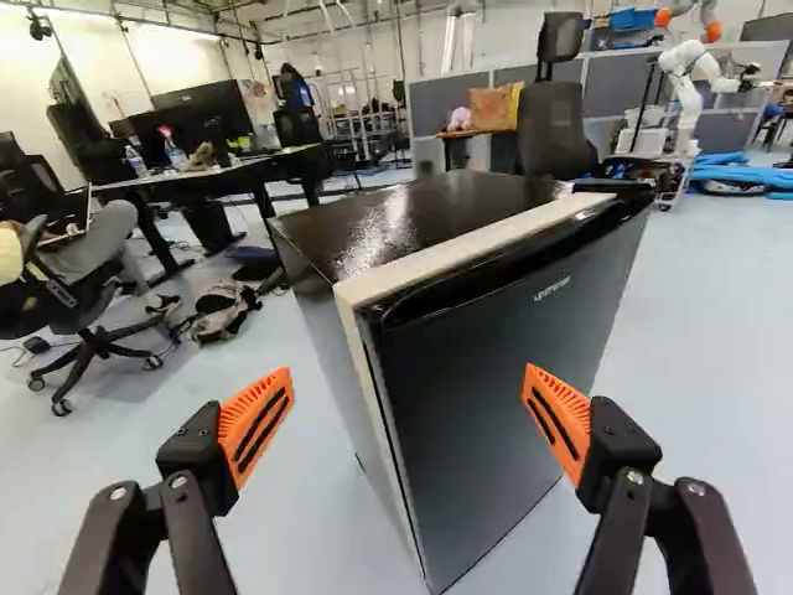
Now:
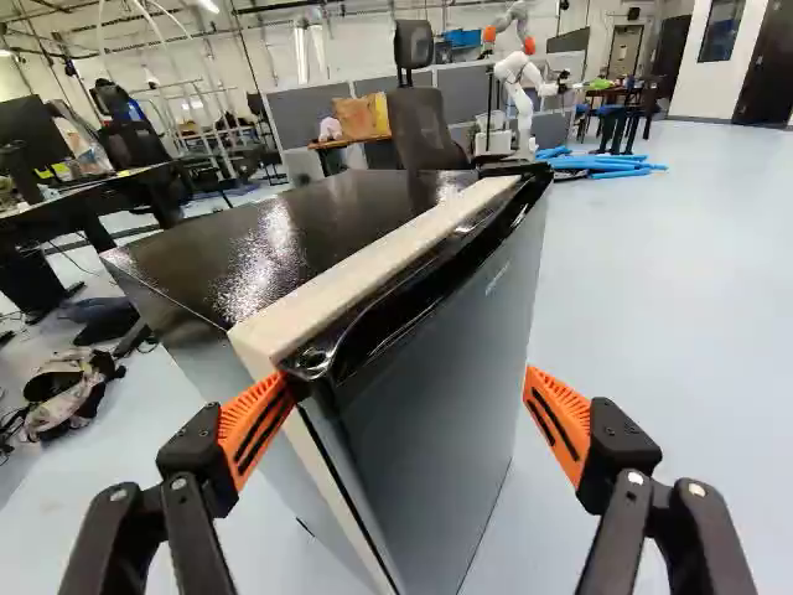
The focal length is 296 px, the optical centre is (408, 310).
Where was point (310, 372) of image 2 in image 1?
[375, 317]
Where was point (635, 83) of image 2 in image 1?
out of view
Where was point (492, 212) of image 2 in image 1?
[566, 228]
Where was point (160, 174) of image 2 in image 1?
[312, 152]
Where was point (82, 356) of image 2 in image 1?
[236, 288]
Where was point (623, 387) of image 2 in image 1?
[723, 449]
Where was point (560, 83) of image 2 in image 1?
[744, 80]
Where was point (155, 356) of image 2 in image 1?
[285, 299]
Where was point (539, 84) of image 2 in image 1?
[715, 79]
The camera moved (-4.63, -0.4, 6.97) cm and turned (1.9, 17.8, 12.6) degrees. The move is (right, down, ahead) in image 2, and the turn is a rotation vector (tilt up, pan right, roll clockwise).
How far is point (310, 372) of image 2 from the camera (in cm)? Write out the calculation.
In image 1: (375, 317)
Lens distortion: small
With the camera's turn undone = (375, 317) rotated by (-1.9, -17.8, -12.6) degrees = (280, 346)
Disparity in x = 280 - 310 = -30 px
Pixels from centre = 280 - 408 = -128 px
Depth = (focal length * move right - pixels from centre * move ahead) / disparity = (296 * (-4.63) - (-128) * 6.97) / (-30) = (-1370.48 - (-892.16)) / (-30) = -478.32 / (-30) = 15.9 cm
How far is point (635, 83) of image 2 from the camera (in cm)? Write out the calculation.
In image 1: out of view, so can't triangulate
Estimated depth ≈ 468.6 cm
